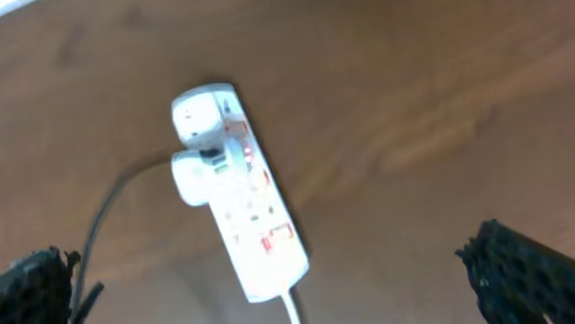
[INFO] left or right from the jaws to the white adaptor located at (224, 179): left
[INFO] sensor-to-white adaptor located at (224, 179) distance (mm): 361
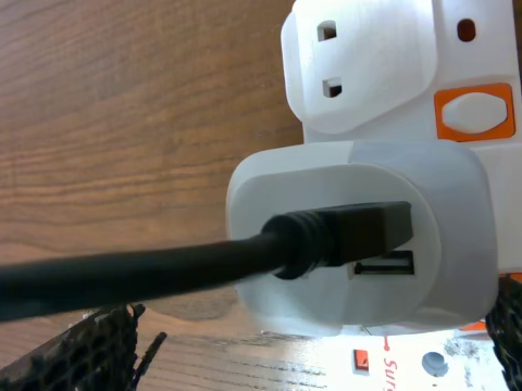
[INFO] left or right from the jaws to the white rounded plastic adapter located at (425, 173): right
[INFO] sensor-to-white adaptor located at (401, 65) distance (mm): 103
